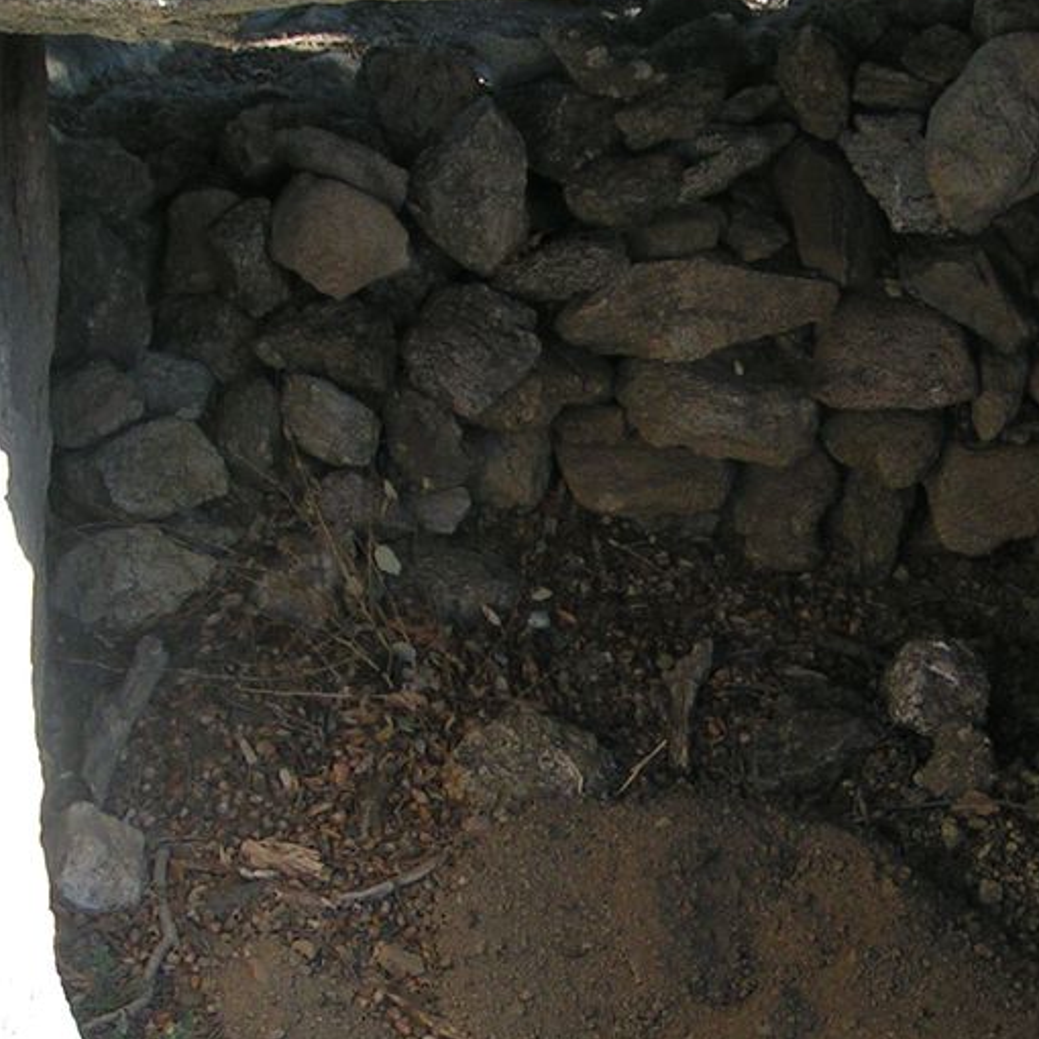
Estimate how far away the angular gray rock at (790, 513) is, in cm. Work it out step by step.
Endpoints: (805, 456), (804, 572)
Actual size ≈ 14.9 cm
Size in the image = √((805 − 804)² + (572 − 456)²) = 116 px
Focal length ≈ 2550 px
Depth = focal length × actual size / size in the image = 2550 × 14.9 / 116 = 327.5 cm
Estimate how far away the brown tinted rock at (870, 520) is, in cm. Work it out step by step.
Endpoints: (879, 483), (853, 577)
Actual size ≈ 12.6 cm
Size in the image = √((879 − 853)² + (577 − 483)²) = 98 px
Depth = focal length × actual size / size in the image = 2550 × 12.6 / 98 = 327.9 cm
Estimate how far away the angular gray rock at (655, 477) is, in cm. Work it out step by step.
Endpoints: (557, 462), (731, 489)
Actual size ≈ 22.3 cm
Size in the image = √((731 − 557)² + (489 − 462)²) = 176 px
Depth = focal length × actual size / size in the image = 2550 × 22.3 / 176 = 323.1 cm
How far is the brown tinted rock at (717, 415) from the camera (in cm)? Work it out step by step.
Endpoints: (616, 396), (818, 424)
Actual size ≈ 25.5 cm
Size in the image = √((818 − 616)² + (424 − 396)²) = 204 px
Depth = focal length × actual size / size in the image = 2550 × 25.5 / 204 = 318.8 cm
